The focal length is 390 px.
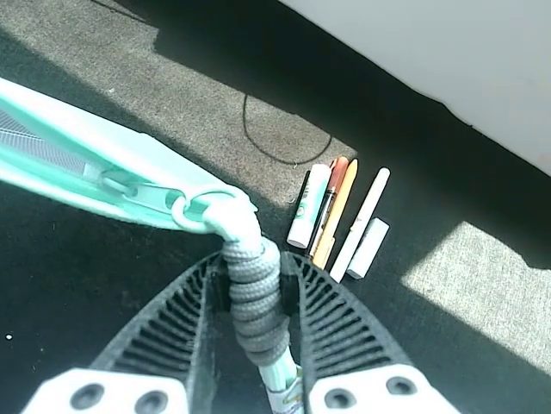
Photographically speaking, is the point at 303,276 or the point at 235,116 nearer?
the point at 303,276

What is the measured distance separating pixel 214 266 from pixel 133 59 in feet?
1.126

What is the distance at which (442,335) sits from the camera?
385 mm

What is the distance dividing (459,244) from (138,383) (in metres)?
0.409

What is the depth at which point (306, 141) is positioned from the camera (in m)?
0.416

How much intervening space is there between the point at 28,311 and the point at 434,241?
0.380 meters

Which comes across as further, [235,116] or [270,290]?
[235,116]

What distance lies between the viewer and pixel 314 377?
82 millimetres

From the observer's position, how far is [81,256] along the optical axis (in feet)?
1.072

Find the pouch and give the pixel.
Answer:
[70, 165]

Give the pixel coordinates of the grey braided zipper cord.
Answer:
(251, 289)

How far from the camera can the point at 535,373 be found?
0.398 meters

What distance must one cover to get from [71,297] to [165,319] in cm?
26.3

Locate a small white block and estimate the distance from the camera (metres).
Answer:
(369, 247), 0.385 metres

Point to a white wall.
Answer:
[430, 52]

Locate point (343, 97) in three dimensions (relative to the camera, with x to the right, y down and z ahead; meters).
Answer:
(0.063, -0.125, 0.444)

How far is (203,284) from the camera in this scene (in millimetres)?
115

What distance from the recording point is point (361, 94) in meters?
0.451

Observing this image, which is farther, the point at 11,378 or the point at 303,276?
the point at 11,378

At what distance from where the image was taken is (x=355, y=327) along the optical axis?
0.097 metres

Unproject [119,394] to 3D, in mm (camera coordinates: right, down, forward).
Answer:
(-31, 35, 72)
